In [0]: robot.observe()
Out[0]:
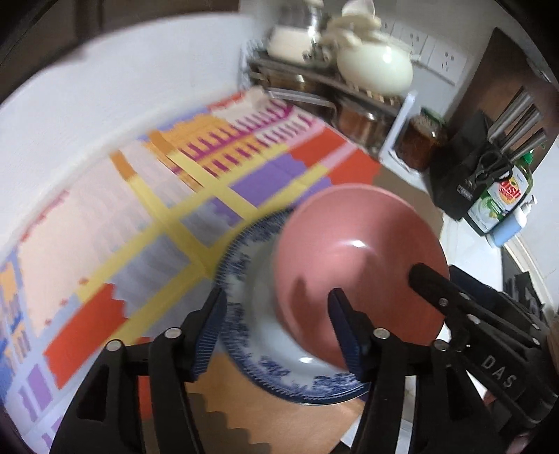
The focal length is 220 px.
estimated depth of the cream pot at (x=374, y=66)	25.2 cm
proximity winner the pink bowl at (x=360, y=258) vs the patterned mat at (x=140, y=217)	the pink bowl
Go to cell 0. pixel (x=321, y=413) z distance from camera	16.2 cm
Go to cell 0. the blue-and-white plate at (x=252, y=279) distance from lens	21.1 cm
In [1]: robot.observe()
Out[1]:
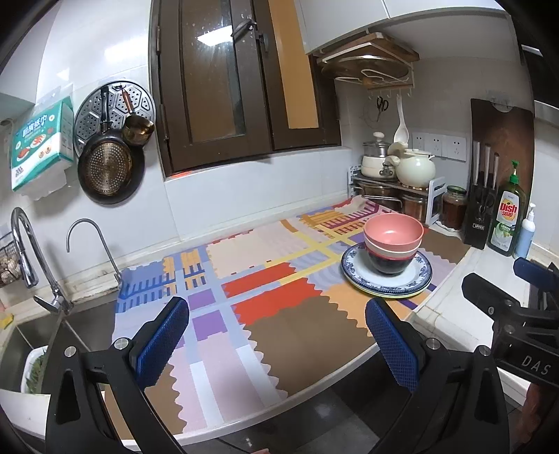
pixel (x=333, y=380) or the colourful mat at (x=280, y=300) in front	pixel (x=333, y=380)
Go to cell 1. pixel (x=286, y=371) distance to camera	27.9 cm
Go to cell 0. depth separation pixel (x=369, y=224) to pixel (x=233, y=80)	27.8 cm
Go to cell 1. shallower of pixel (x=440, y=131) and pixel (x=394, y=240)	pixel (x=394, y=240)
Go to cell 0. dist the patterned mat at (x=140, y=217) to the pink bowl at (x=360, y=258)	27.7 cm
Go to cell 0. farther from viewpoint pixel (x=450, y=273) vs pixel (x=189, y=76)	pixel (x=189, y=76)
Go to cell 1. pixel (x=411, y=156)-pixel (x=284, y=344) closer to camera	pixel (x=284, y=344)
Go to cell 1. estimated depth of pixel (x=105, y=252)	54.1 cm
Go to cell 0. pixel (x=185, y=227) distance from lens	25.8 cm
